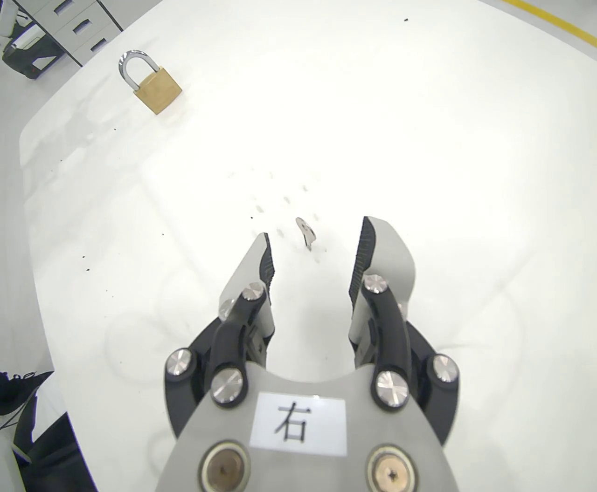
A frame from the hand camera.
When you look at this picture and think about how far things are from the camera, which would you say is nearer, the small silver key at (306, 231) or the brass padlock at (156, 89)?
the small silver key
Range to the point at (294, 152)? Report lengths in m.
0.199 meters
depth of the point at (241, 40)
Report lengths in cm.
27.2 centimeters
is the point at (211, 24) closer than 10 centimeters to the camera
no
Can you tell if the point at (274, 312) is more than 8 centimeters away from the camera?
yes
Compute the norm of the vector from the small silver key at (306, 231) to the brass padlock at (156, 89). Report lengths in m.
0.253 meters
